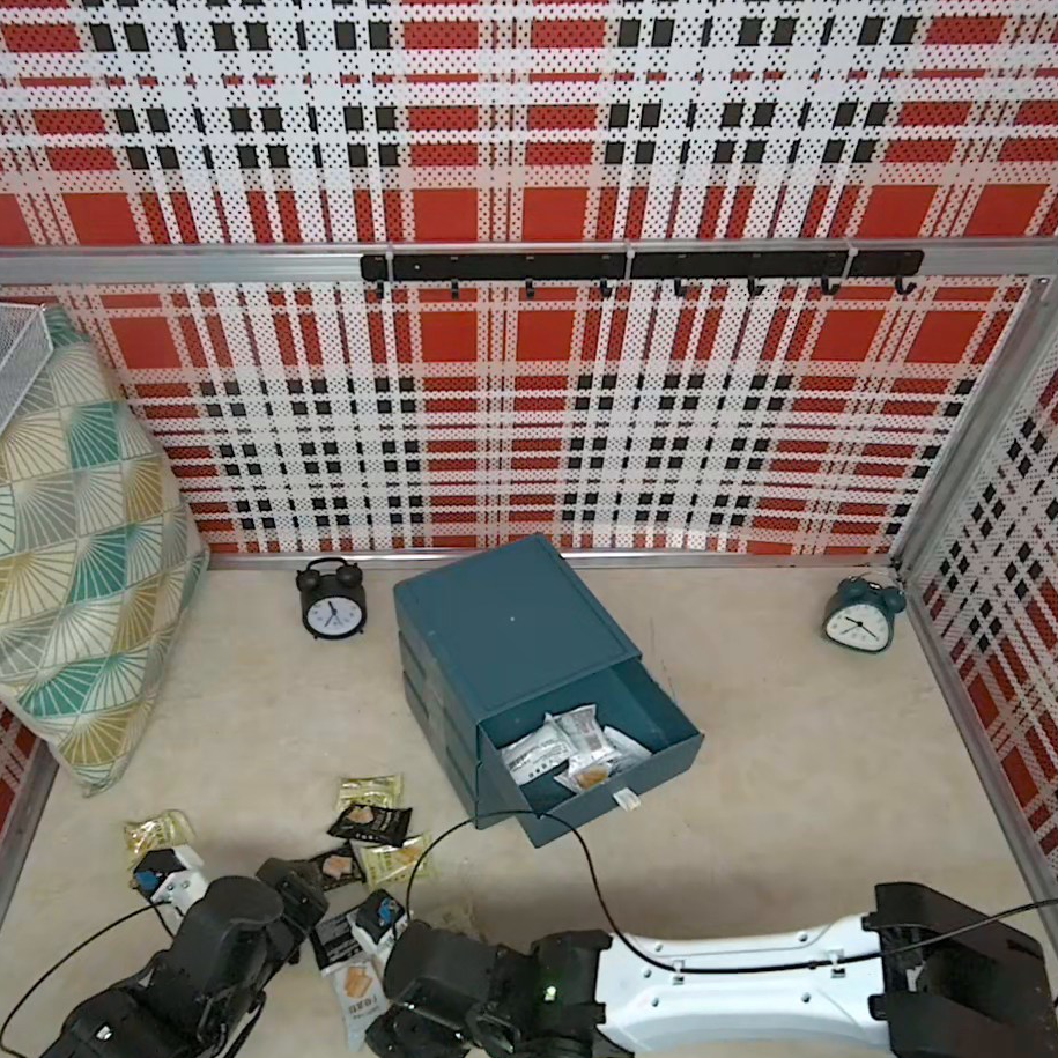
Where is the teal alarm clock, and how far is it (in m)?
(862, 613), 1.093 m
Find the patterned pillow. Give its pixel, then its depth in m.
(65, 596), 0.873 m
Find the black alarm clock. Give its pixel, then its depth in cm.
(335, 603), 111.1 cm
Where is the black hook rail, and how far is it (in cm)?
(526, 271), 90.0 cm
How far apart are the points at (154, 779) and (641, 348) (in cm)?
78.5
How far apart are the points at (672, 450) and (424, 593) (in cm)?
46.9
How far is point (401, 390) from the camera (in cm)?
108.3
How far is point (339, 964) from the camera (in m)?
0.856
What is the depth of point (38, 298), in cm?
96.0
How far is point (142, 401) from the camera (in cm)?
108.6
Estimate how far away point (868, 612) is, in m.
1.092
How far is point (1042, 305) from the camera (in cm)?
94.3
